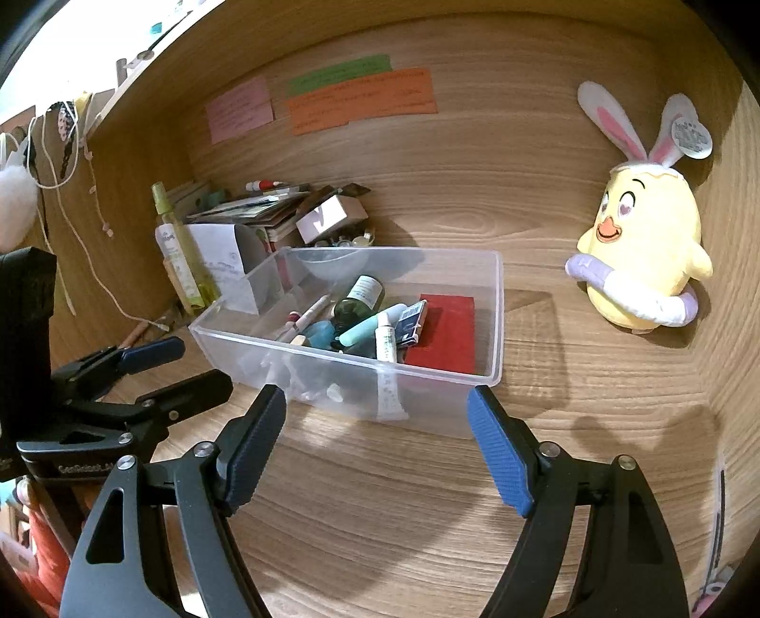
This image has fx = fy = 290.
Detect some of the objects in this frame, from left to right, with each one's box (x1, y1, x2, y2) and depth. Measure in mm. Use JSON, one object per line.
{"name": "clear plastic bin", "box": [190, 247, 504, 438], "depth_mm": 216}
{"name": "pink sticky note", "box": [206, 76, 274, 144], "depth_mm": 351}
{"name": "red marker", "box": [246, 180, 287, 192], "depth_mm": 414}
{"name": "green sticky note", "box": [288, 54, 392, 97], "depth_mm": 275}
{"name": "orange sticky note", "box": [288, 68, 437, 135], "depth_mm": 286}
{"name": "white box", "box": [297, 195, 368, 244], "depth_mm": 346}
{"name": "dark green bottle", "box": [332, 275, 385, 338], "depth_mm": 291}
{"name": "teal tube", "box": [338, 303, 408, 348], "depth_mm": 254}
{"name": "white tube", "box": [375, 311, 408, 421], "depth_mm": 197}
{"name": "red booklet", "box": [404, 294, 475, 374], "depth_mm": 235}

